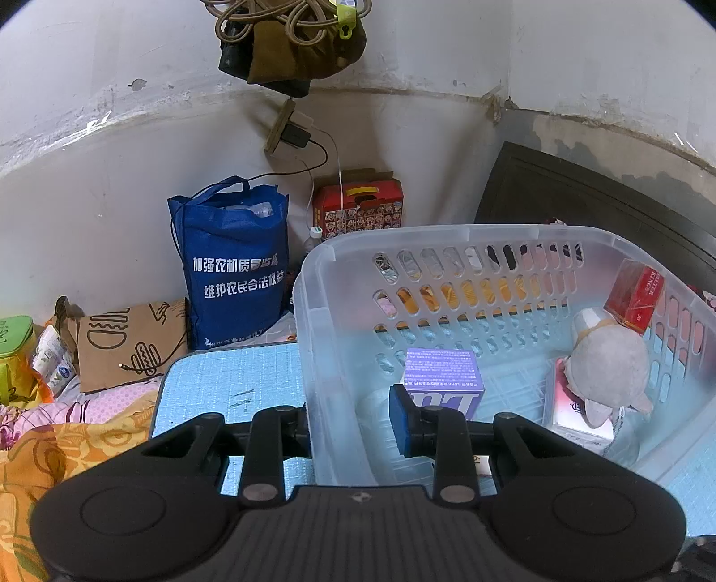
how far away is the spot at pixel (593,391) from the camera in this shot 17.9 centimetres, roughly.
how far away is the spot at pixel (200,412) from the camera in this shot 24.2 centimetres, roughly.
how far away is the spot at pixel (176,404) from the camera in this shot 24.5 centimetres, roughly.
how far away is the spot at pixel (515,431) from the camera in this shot 8.0 centimetres, roughly.
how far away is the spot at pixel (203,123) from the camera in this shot 58.6 centimetres, roughly.
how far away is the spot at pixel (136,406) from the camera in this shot 53.1 centimetres, roughly.
